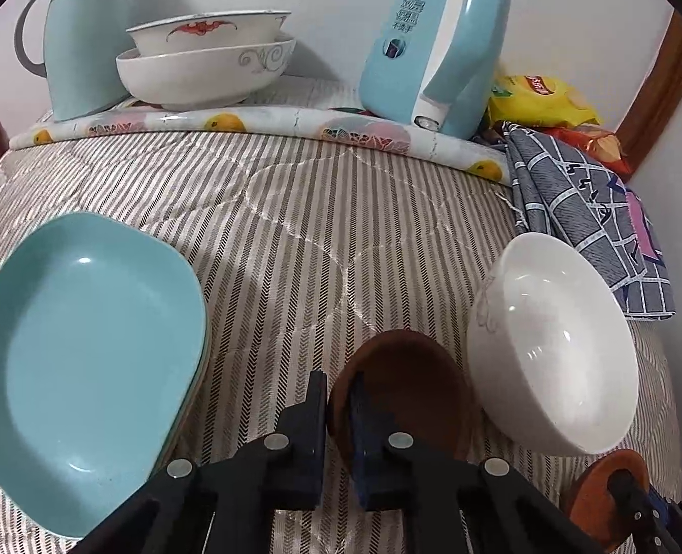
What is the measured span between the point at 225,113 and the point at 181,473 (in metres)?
0.268

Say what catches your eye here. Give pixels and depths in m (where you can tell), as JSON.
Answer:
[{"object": "pale blue thermos jug", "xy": [81, 35]}, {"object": "light blue electric kettle", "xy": [432, 45], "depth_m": 0.220}, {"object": "dark brown round wooden saucer", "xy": [406, 380], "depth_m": 0.129}]

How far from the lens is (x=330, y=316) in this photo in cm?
16.5

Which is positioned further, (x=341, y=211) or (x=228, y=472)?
(x=341, y=211)

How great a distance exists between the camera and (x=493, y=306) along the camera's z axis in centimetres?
11.8

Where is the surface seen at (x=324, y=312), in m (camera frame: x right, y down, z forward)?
(-0.009, 0.019, 0.166)

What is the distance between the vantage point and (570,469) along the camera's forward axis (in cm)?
13.1

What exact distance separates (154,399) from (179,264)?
6.1cm

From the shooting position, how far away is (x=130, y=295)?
0.130 m

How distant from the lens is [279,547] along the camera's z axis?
0.093m

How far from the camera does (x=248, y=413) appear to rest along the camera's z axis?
0.420 ft

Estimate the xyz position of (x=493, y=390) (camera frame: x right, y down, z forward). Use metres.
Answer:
(0.065, 0.047, 0.114)

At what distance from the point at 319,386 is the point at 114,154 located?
0.907 feet

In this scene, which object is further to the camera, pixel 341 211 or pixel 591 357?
pixel 341 211

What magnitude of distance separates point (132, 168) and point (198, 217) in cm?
9.8

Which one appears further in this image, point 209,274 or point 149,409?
point 209,274

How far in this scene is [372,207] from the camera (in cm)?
22.2

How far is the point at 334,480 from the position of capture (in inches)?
4.59
